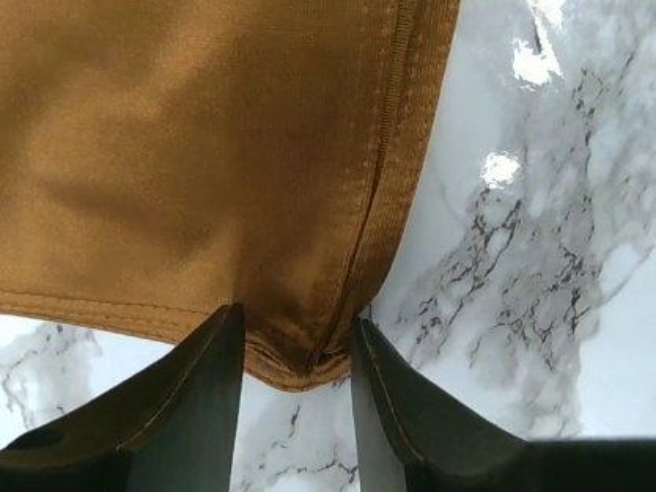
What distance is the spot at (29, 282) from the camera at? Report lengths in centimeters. The camera is 15.8 cm from the spot at (29, 282).
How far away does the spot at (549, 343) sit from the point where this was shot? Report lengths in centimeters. Maybe 15.5 cm.
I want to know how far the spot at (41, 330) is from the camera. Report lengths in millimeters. Maybe 169 mm.
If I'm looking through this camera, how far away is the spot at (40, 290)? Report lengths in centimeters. It's 15.9 cm away.
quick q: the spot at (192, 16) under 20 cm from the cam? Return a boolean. true
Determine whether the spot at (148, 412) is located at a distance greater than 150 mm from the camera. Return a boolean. false
